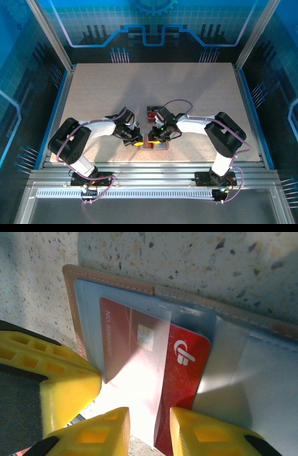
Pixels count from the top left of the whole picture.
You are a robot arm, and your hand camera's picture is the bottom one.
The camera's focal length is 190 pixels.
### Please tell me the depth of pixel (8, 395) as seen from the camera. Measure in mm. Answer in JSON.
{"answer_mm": 81}

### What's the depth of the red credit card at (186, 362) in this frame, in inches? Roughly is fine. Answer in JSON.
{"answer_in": 3}

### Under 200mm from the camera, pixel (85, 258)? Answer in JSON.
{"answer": true}

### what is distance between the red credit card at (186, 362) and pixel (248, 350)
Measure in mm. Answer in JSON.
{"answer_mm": 23}

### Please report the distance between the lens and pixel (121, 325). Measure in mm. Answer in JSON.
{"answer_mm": 90}

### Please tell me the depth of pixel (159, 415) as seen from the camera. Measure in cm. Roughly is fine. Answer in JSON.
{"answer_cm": 10}

